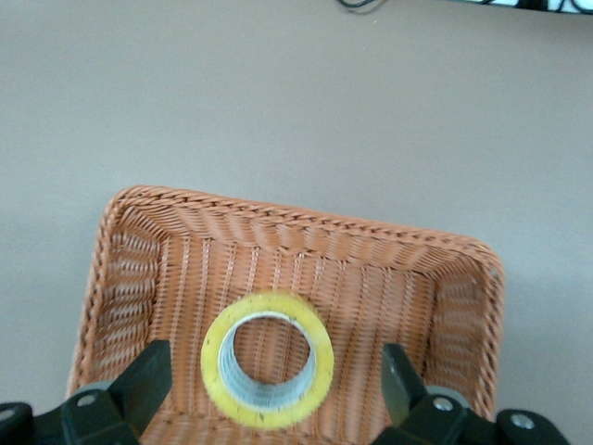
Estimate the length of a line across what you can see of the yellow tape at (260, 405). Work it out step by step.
True size: about 11.1 cm
Edge pixels: (201, 360), (333, 360)
Apparent size = 333 - 201 = 132 px
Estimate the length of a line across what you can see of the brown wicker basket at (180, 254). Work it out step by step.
True size: about 34.4 cm
Edge pixels: (85, 303), (496, 371)
Apparent size = sqrt((496 - 85)^2 + (371 - 303)^2) = 417 px
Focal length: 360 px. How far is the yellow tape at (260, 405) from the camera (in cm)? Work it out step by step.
Distance = focal length * true size / apparent size = 360 * 11.1 / 132 = 30.3 cm
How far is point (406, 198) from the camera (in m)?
0.362
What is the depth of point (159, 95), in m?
0.372
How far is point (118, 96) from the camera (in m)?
0.373
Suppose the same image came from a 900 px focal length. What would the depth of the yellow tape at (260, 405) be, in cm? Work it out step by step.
Distance = focal length * true size / apparent size = 900 * 11.1 / 132 = 75.7 cm
